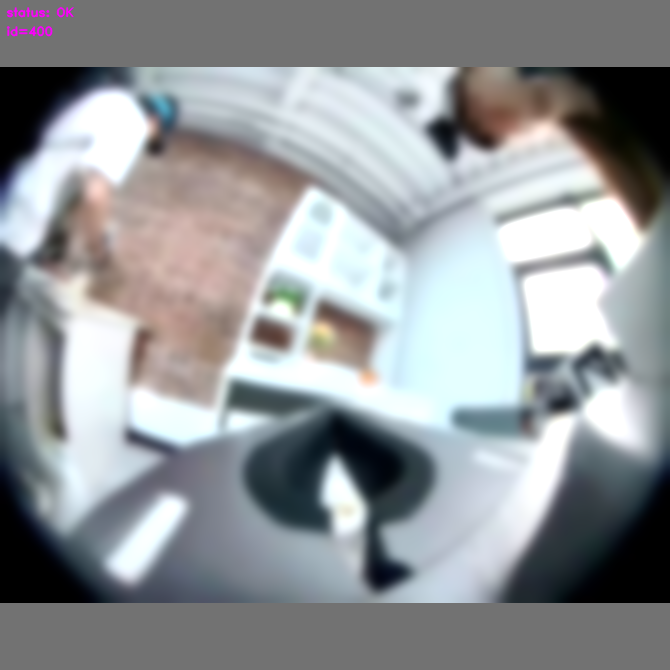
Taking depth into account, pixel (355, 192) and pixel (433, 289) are 1.3 m apart.
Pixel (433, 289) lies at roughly 1.4 m from the camera.
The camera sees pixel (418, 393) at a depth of 1.2 m.
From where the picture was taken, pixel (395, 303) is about 1.3 m away.
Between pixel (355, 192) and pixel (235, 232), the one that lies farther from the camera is pixel (355, 192).
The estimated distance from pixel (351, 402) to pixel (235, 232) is 1.2 m.
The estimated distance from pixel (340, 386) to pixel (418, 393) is 1.0 m.
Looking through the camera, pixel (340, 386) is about 0.6 m away.
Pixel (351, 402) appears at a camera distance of 0.5 m.
